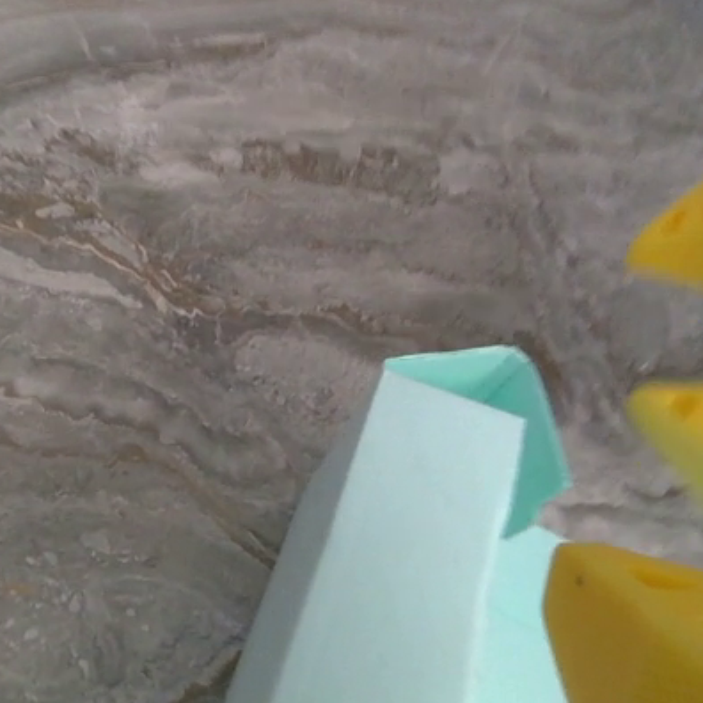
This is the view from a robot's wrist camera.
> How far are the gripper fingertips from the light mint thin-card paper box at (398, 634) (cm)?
~6.7 cm.
